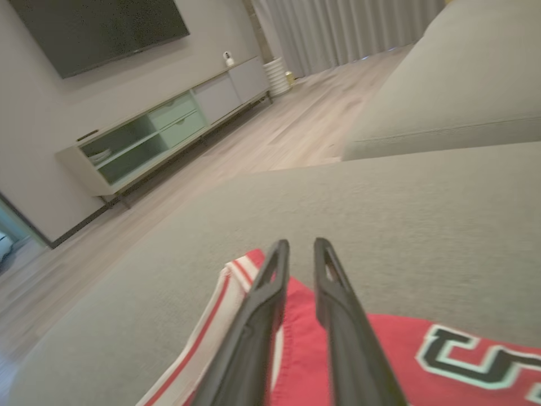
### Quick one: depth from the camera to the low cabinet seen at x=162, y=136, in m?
around 2.266m

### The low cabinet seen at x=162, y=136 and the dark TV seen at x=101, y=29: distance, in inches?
around 32.8in

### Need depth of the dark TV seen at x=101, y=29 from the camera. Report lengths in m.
around 2.154m

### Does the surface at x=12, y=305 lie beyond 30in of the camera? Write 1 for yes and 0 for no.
1

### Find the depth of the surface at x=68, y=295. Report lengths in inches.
around 53.0in

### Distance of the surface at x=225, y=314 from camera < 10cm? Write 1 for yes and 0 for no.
0

